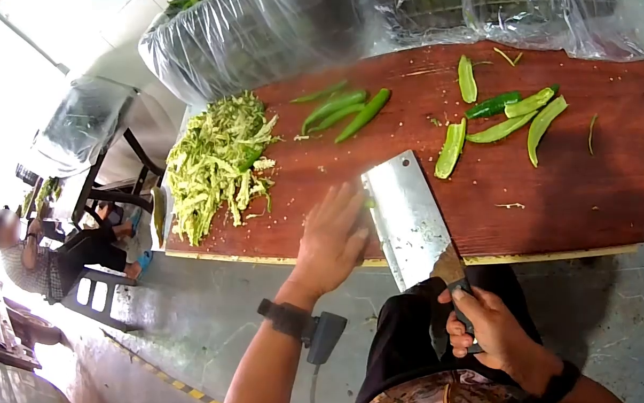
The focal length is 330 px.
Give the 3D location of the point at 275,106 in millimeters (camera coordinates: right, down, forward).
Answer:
(-101, -201, 672)

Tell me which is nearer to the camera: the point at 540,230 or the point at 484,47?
the point at 540,230

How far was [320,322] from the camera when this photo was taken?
0.390 metres

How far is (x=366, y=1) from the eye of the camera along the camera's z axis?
0.507 metres

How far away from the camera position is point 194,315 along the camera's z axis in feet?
4.902

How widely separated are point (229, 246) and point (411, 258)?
32.0cm

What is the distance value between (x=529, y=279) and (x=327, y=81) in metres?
0.908

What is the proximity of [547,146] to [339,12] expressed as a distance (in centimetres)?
40.8

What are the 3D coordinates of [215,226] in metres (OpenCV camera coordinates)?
(-0.202, 0.046, 0.597)

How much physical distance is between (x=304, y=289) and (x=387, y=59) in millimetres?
445

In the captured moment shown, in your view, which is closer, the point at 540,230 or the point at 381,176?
the point at 540,230

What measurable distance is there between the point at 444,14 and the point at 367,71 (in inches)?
7.22

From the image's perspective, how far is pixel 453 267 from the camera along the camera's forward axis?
14.68 inches

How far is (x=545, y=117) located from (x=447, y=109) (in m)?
0.154

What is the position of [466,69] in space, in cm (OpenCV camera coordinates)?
(23.4, -21.8, 47.1)

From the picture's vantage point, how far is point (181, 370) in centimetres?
136.0

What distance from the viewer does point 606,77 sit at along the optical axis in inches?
13.58

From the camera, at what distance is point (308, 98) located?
61.0 centimetres

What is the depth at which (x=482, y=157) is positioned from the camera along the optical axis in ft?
1.347

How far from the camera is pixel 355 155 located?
1.674ft
